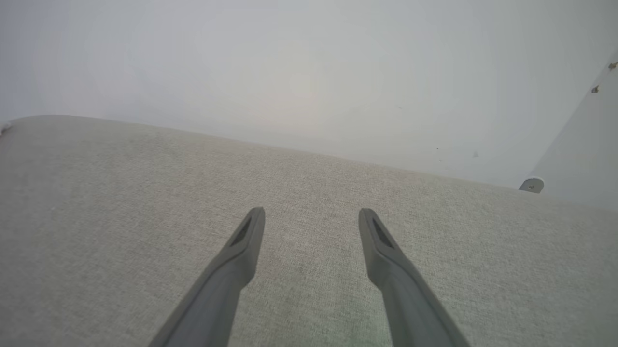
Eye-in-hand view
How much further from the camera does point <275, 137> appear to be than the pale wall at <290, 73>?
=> roughly 88 millimeters
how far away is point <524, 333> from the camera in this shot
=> roughly 143 millimeters
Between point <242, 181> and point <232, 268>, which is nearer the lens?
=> point <232, 268>
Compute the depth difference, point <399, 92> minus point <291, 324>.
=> roughly 241 millimeters
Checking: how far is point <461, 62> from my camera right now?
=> roughly 338 millimeters
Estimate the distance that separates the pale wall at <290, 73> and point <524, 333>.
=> roughly 422 millimeters
